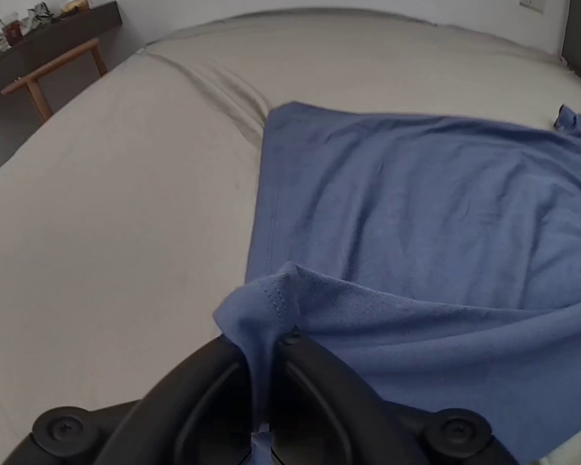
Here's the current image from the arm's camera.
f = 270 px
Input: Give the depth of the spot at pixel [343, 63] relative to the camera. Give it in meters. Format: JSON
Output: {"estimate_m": 0.472}
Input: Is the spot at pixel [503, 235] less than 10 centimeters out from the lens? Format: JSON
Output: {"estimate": false}
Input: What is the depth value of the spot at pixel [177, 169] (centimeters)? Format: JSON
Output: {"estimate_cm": 29.0}
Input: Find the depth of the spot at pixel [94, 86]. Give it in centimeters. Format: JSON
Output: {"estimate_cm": 58.3}
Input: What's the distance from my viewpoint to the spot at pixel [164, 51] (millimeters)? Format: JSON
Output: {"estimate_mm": 690}
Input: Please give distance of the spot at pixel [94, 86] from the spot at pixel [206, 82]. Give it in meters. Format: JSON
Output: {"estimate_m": 0.456}
